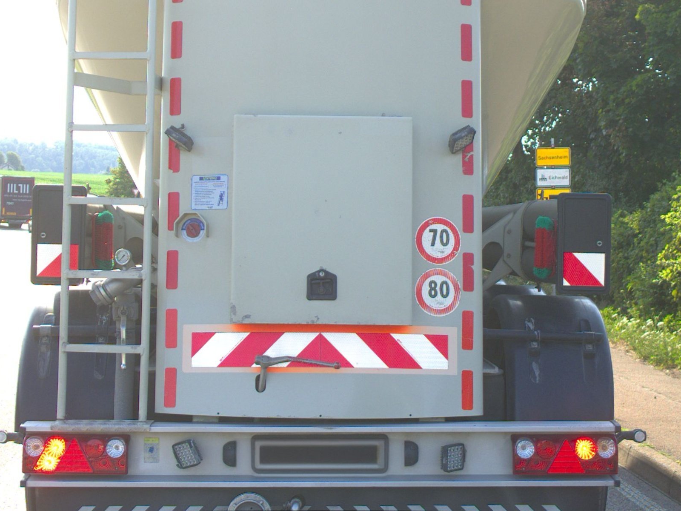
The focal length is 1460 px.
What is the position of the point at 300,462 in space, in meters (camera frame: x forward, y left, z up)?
(5.94, 0.16, -0.84)

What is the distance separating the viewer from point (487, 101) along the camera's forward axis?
6.22 meters

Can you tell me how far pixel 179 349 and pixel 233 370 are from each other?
0.80 ft

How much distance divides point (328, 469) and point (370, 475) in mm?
172

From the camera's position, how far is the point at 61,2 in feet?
21.0

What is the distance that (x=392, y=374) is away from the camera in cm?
584

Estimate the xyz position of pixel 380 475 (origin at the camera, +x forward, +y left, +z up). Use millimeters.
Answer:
(5875, -163, -877)

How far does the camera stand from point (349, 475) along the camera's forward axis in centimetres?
589

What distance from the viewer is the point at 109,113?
22.9 ft

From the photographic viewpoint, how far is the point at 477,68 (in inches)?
240

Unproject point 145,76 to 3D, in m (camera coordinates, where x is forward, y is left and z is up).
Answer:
(6.51, 0.87, 0.79)

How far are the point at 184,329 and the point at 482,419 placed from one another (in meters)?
1.26

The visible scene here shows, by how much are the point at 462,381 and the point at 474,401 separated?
0.36ft

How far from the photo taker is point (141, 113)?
6948 millimetres

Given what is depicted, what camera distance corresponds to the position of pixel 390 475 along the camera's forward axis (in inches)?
233

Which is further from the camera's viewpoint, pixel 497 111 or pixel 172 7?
pixel 497 111

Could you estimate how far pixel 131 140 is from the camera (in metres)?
7.06

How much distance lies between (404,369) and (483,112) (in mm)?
1112

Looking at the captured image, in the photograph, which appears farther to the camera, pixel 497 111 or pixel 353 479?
pixel 497 111

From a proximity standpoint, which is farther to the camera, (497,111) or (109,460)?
(497,111)

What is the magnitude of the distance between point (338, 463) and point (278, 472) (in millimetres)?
259
